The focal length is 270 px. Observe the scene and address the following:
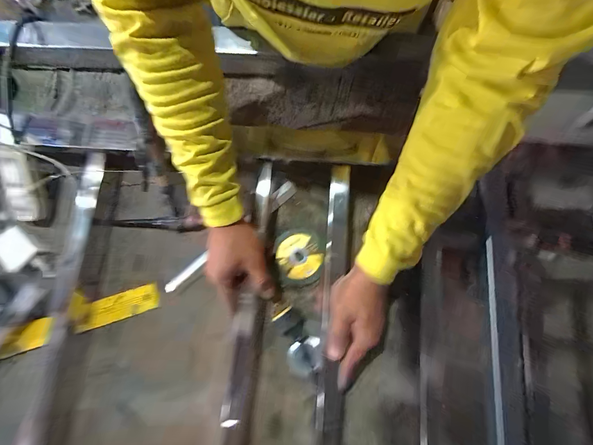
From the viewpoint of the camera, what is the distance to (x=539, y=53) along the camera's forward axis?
0.20 meters

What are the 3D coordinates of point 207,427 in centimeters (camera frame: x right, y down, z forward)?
(-14.2, 32.5, 42.4)

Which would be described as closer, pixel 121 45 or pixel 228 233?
pixel 121 45

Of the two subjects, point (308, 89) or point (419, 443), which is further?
point (308, 89)

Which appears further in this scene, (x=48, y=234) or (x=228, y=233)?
(x=48, y=234)

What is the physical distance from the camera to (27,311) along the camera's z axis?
1.316 ft

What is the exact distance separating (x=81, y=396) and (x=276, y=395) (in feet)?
0.95

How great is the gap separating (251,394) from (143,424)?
174 mm

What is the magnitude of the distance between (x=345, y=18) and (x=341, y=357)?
0.38 meters

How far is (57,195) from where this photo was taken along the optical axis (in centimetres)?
44.3

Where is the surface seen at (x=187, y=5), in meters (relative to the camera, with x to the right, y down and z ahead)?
(-0.101, -0.202, 0.248)

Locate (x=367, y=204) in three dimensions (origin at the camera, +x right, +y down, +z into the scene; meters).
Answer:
(0.113, -0.028, 0.422)

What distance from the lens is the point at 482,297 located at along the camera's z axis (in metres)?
0.33

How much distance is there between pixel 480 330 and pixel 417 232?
0.15 metres

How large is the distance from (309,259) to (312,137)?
0.25 meters

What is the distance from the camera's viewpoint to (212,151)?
12.46 inches

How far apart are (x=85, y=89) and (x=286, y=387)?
617 millimetres

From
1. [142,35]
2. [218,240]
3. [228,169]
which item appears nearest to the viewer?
[142,35]

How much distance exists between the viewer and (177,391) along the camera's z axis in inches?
16.64

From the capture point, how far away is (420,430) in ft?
1.10

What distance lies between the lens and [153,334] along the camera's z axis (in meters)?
0.42

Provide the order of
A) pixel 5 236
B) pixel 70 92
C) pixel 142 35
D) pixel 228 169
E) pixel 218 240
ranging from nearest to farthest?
1. pixel 142 35
2. pixel 228 169
3. pixel 218 240
4. pixel 5 236
5. pixel 70 92

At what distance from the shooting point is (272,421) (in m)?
0.38
